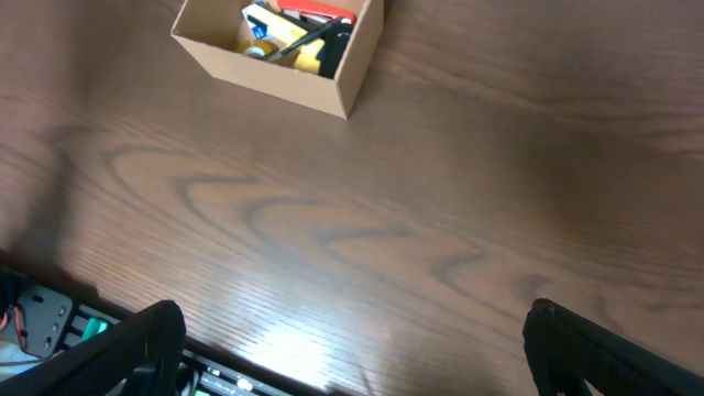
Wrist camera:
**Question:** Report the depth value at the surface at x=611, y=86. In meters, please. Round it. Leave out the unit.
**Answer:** 0.42

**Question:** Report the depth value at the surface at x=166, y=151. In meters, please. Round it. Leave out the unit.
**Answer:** 0.46

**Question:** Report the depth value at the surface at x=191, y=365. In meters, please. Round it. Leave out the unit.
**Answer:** 0.39

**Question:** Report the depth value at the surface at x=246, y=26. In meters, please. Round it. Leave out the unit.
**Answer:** 0.48

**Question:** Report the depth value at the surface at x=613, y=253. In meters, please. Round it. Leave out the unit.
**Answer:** 0.39

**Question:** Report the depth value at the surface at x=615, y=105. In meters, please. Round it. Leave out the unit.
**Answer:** 0.42

